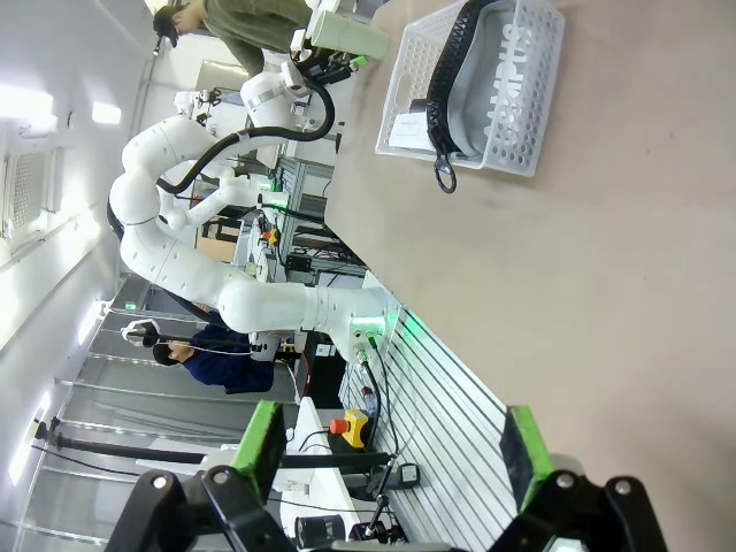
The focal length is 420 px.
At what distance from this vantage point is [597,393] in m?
0.300

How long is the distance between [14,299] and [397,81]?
2.714 meters

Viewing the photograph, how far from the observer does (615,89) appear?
0.298m

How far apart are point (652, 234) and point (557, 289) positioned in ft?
0.363

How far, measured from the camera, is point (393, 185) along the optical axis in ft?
2.333

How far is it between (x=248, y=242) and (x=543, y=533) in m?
3.116

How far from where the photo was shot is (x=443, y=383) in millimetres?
748

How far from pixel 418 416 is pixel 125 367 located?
3.588 metres

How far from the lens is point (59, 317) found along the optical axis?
2.816m

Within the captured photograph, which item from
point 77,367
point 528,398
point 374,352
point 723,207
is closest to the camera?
point 723,207

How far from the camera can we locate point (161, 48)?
12.237ft

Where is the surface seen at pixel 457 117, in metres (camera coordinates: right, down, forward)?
(0.091, -0.171, 0.399)

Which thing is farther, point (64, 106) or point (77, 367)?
point (77, 367)

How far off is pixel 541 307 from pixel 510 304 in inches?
1.76

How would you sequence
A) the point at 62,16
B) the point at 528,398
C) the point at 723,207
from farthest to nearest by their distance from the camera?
the point at 62,16
the point at 528,398
the point at 723,207

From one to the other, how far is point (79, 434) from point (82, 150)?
2.338 metres

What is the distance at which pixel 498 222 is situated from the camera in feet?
1.466

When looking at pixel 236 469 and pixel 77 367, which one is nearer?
pixel 236 469

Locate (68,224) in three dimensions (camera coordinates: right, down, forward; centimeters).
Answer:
(-242.8, -48.1, 272.2)

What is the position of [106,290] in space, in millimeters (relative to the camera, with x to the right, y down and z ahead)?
(-2894, 67, 3957)

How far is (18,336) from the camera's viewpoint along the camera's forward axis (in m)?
2.133

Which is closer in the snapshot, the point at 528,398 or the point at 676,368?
the point at 676,368

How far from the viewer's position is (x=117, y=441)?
9.219 feet
